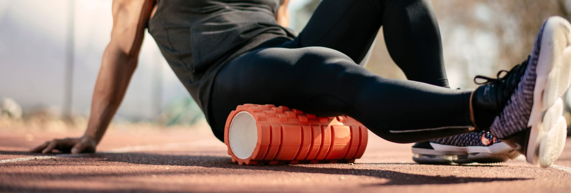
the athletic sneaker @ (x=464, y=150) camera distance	1.8 meters
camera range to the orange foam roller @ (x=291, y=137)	1.6 meters
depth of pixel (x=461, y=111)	1.3 meters
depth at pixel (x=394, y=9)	1.7 meters
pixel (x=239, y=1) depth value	1.9 meters
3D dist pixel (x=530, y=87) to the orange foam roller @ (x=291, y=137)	0.6 meters
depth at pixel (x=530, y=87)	1.3 meters
